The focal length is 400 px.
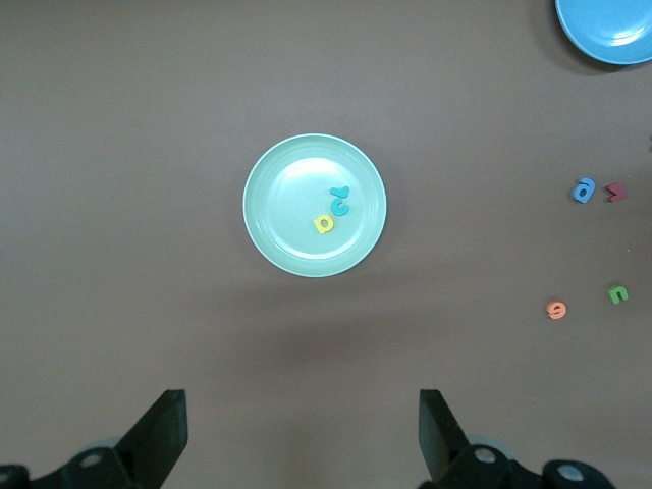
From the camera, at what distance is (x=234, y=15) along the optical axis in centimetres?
53.1

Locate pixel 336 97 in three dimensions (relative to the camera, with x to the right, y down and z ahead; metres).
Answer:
(0.010, -0.211, 0.547)

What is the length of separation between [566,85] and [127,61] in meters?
0.61

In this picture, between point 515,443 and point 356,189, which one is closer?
point 356,189

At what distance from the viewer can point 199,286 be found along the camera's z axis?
0.58 m

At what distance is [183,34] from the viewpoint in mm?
534

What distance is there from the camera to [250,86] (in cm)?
54.4

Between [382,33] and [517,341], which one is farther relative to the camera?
[517,341]

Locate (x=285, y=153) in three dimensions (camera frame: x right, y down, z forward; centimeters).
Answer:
(-6.0, -13.2, 54.4)

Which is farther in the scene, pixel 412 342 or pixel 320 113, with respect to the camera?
pixel 412 342

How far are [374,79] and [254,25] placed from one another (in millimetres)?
179

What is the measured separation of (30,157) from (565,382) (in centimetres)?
86.4

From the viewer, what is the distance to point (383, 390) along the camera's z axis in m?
0.61

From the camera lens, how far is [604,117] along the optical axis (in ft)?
1.82

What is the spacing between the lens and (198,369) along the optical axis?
1.978ft

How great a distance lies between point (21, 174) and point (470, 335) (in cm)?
69.6

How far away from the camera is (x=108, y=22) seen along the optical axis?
531mm

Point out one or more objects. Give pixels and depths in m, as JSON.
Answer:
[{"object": "green plate", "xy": [274, 239], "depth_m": 0.565}]
